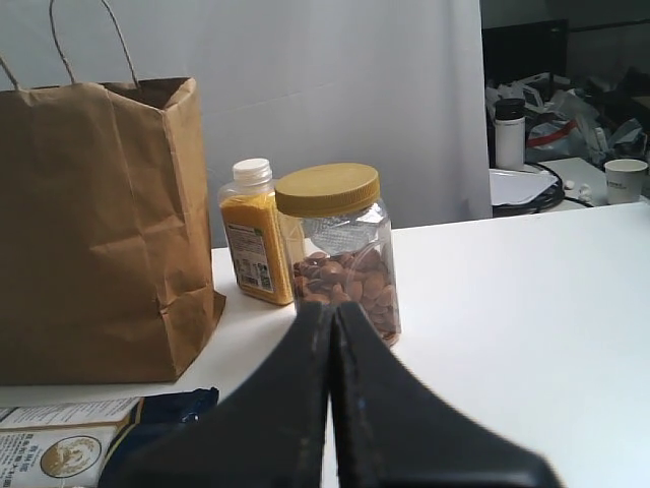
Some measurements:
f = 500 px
Prompt: From where the camera stands, is pixel x=495, y=379 or pixel x=324, y=321 closer?
[1] pixel x=324, y=321 [2] pixel x=495, y=379
Response: 1

Prompt: Camera distance of pixel x=306, y=84?
[1] 86.4cm [2] 47.3cm
Response: 1

Prompt: How far back from the lens is pixel x=67, y=327?
[1] 23.7cm [2] 6.8cm [3] 12.7cm [4] 44.2cm
Response: 4

Prompt: distance from pixel x=306, y=84 to pixel x=495, y=379?
[1] 60.9cm [2] 25.3cm [3] 94.5cm [4] 39.3cm
Response: 1

Prompt: How far is pixel x=259, y=252 from where the picture was taken?
[1] 31.0cm [2] 10.3cm [3] 53.7cm [4] 17.9cm
Response: 3

Prompt: Estimate, in the real 3D scene, the distance from pixel x=67, y=327 to pixel x=590, y=376.
[1] 21.9cm [2] 11.0cm [3] 43.6cm [4] 5.6cm
Response: 3

Prompt: Next, the distance between pixel x=36, y=141 and pixel x=324, y=321.
[1] 251.8cm [2] 71.4cm [3] 134.1cm [4] 38.0cm
Response: 4

Prompt: Pixel x=36, y=141 — depth?
[1] 125.2cm [2] 22.3cm [3] 70.4cm [4] 39.6cm
Response: 4

